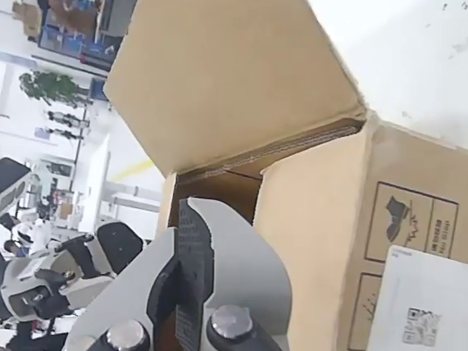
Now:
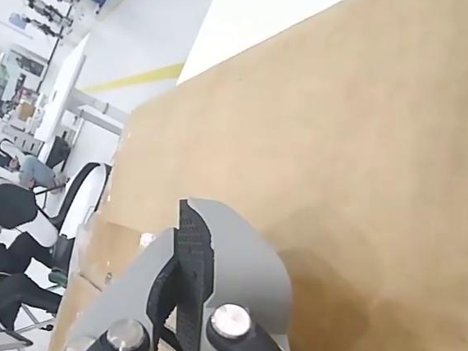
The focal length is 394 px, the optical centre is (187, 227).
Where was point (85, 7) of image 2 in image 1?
[98, 108]
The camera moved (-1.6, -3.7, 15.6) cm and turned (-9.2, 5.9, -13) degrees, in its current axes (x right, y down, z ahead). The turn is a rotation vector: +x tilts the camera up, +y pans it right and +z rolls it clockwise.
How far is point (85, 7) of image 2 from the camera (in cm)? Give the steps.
In image 1: (98, 108)
Lens distortion: small
With the camera's turn undone = (98, 108) rotated by (9.2, -5.9, 13) degrees = (86, 7)
Disparity in x = 86 - 85 = 1 px, too small to triangulate
Depth ~ 571.0 cm
